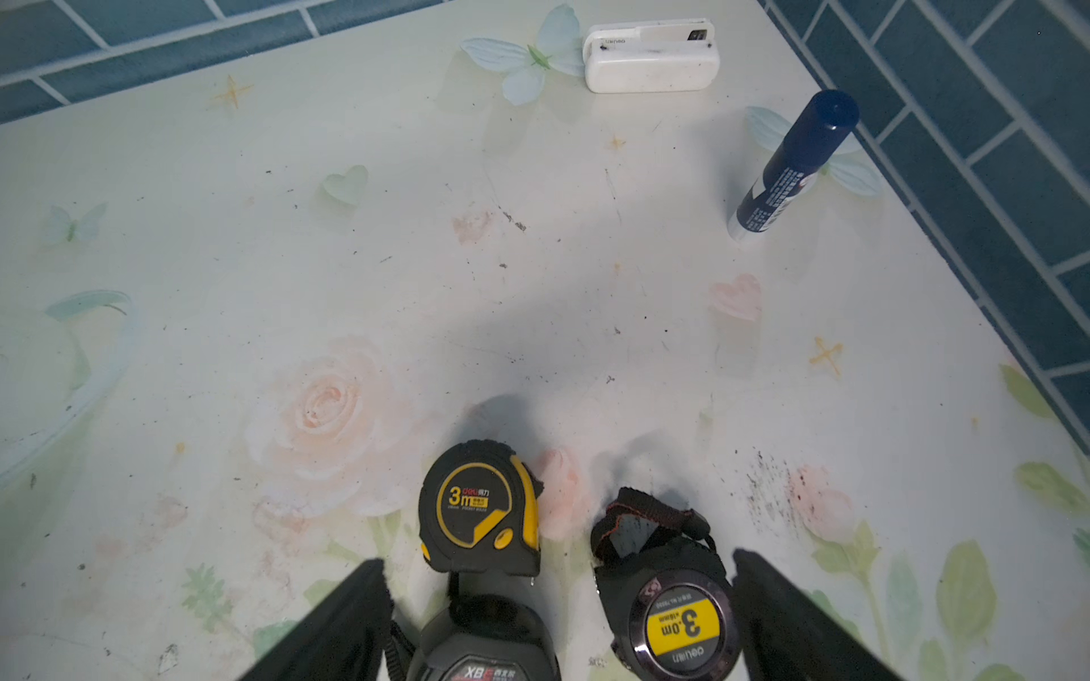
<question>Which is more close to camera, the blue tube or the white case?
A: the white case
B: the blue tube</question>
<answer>B</answer>
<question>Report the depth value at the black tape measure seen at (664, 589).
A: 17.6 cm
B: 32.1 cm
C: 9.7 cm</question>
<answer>A</answer>
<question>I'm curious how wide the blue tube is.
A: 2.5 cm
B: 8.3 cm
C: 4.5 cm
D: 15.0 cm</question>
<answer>A</answer>
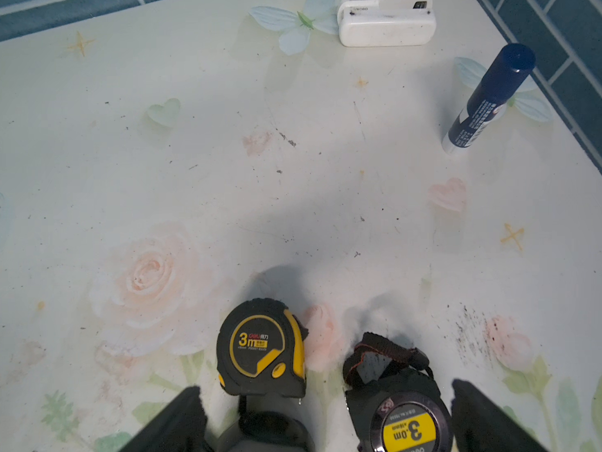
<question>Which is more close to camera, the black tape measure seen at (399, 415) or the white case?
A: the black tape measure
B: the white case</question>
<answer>A</answer>
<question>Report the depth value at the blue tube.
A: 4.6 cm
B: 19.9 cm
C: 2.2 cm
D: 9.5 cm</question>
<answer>B</answer>
